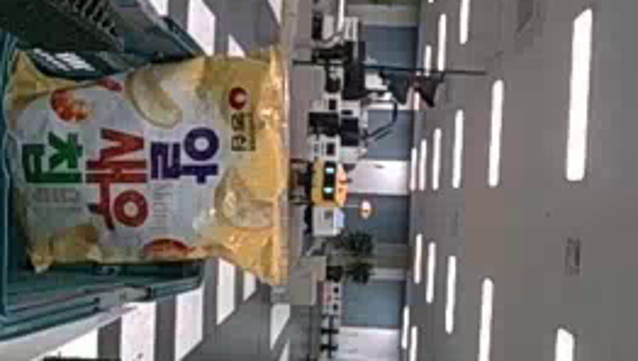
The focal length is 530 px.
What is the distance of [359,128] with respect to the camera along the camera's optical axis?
9763 mm

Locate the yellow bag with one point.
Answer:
(149,176)

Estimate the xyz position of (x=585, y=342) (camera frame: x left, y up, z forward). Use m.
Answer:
(-1.873, -1.143, 3.648)

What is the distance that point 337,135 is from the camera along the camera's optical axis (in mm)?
9265

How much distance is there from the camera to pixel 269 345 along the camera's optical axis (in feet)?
21.205

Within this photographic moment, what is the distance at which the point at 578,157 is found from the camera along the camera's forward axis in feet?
13.033

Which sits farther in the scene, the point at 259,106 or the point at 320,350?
the point at 320,350

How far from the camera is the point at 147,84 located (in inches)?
16.24

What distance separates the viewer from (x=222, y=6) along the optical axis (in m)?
3.855

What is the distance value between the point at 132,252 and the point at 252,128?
0.138 m

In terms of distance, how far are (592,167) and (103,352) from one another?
3.352m

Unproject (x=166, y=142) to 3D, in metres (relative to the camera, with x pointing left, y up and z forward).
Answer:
(0.117, 0.029, 0.405)

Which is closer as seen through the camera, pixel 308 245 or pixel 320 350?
pixel 308 245

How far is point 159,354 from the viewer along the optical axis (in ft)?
9.313

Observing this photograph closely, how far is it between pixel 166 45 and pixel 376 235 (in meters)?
13.016

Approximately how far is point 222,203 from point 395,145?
12993mm

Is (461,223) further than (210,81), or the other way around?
(461,223)

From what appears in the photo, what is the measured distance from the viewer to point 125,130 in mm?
404
